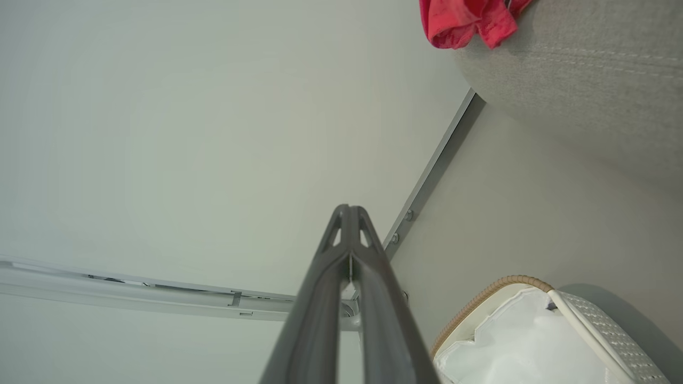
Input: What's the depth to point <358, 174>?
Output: 71.0 centimeters
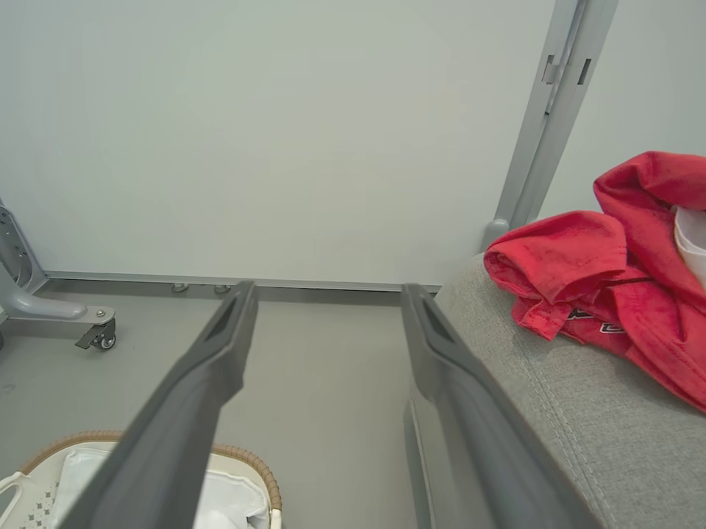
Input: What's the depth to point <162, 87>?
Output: 53.3 centimeters
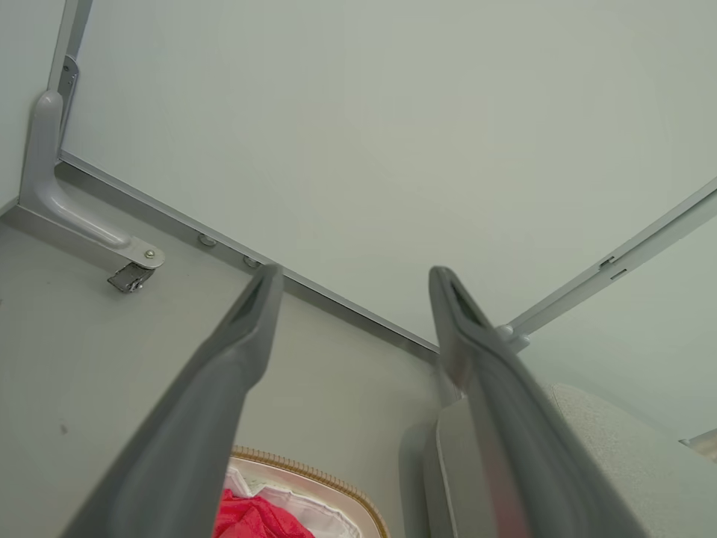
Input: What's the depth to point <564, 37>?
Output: 48.4 centimeters
